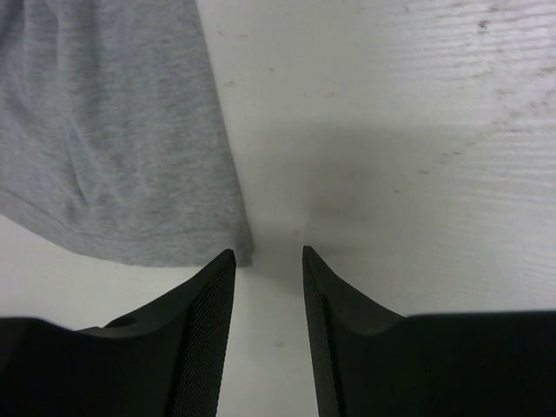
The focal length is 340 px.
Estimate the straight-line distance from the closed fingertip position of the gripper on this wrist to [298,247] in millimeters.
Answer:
15

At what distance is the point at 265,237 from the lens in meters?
0.16

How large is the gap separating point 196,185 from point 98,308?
12.8cm

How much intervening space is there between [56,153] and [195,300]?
16.7 cm

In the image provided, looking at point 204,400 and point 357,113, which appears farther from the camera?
point 357,113

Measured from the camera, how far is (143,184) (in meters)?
0.18

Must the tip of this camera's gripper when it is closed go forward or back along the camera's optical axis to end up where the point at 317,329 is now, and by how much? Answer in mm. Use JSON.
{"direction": "back", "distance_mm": 53}

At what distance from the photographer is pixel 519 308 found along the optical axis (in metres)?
0.12

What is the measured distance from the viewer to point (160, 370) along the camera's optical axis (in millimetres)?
60

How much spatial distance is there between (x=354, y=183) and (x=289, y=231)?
0.120ft

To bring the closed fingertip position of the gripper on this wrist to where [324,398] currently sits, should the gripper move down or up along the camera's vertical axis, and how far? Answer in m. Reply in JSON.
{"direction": "down", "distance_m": 0.027}

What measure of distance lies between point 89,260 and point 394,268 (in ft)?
0.61

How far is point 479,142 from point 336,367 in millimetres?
94

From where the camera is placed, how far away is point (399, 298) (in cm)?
14.2

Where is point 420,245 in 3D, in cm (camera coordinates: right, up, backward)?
(5.5, -1.3, -13.3)

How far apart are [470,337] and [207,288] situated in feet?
0.26

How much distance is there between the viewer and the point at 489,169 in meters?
0.12

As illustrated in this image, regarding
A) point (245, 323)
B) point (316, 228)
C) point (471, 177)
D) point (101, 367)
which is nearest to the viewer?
point (101, 367)

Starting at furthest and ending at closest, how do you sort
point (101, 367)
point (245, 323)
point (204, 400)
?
point (245, 323), point (204, 400), point (101, 367)

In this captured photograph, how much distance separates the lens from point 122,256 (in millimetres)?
203

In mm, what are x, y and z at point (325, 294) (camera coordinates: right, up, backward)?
(12, -22, -92)

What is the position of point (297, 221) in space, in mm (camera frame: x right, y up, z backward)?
(8, -4, -151)

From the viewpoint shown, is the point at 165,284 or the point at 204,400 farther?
the point at 165,284

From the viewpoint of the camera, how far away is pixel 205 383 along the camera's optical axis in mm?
92

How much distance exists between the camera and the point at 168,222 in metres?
0.18

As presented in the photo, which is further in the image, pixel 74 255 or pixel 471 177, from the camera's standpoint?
pixel 74 255

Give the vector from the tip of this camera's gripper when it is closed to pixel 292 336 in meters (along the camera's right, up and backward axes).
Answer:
(0.011, -0.043, -0.021)
